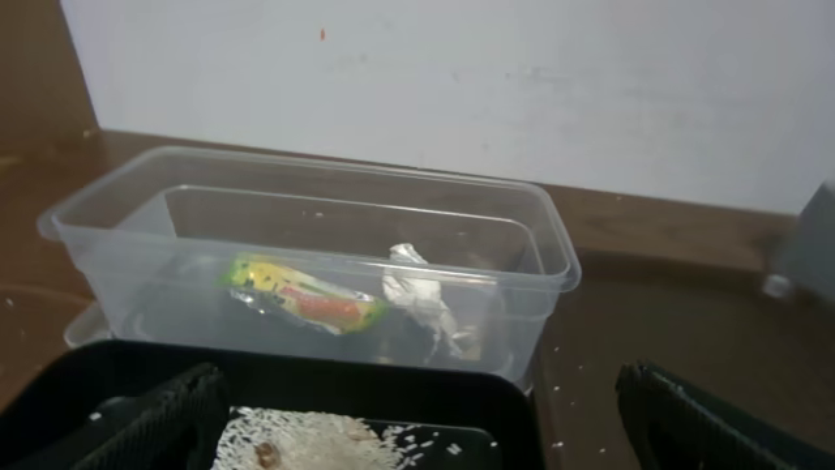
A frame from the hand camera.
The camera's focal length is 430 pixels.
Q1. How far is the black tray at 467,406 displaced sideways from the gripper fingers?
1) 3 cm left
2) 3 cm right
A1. 2

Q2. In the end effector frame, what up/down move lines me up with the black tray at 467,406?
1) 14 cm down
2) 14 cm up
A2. 1

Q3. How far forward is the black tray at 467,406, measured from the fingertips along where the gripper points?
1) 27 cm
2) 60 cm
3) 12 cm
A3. 3

